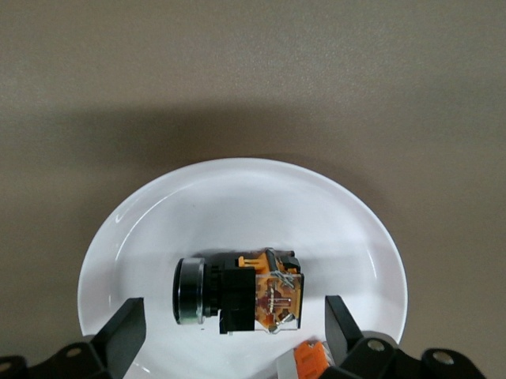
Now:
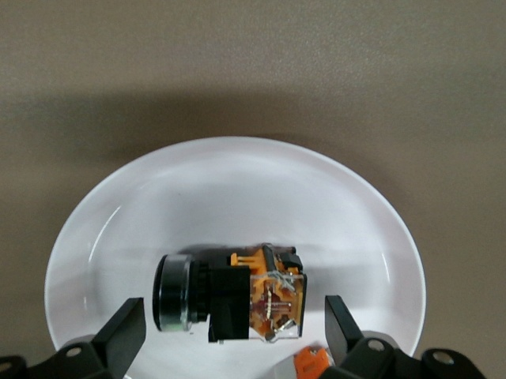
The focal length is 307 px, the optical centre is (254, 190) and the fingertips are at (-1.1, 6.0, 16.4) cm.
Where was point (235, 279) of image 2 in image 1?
[243, 278]
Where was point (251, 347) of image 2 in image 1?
[256, 338]
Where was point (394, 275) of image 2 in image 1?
[381, 275]
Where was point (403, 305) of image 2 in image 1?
[388, 300]
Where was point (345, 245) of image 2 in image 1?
[337, 249]
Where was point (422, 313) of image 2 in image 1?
[405, 306]
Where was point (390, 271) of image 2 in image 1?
[377, 272]
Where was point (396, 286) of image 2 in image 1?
[382, 285]
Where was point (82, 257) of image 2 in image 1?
[109, 260]
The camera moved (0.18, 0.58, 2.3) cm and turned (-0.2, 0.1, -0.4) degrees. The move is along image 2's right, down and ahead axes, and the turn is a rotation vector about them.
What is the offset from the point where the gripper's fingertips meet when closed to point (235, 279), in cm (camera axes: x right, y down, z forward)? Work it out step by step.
Match in image 1: (243, 278)
Lens distortion: small
With the camera's turn undone = (243, 278) rotated by (0.2, -0.1, 0.4) degrees = (242, 277)
Parallax in x = 242 - 235 = 7 px, too small to triangulate
Depth ≈ 13.5 cm
Right of the camera = (x - centre x) × depth / focal length = (235 - 254) × 13.5 / 307 = -0.8 cm
Down from the camera = (y - centre y) × depth / focal length = (279 - 190) × 13.5 / 307 = 3.9 cm
Offset = (right, down, depth) - fingertips = (-0.8, 3.9, 13.5) - (-1.1, 6.0, 16.4) = (0.3, -2.1, -2.9) cm
Would the fingertips close on that exact spot? no
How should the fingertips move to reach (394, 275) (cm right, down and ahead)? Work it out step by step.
Match in image 1: (381, 275)
Lens distortion: small, but there's too little parallax to triangulate reliably
Depth ≈ 15.3 cm
Right of the camera = (x - centre x) × depth / focal length = (394 - 254) × 15.3 / 307 = 7.0 cm
Down from the camera = (y - centre y) × depth / focal length = (275 - 190) × 15.3 / 307 = 4.2 cm
Offset = (right, down, depth) - fingertips = (7.0, 4.2, 15.3) - (-1.1, 6.0, 16.4) = (8.1, -1.8, -1.1) cm
Would the fingertips close on that exact spot? no
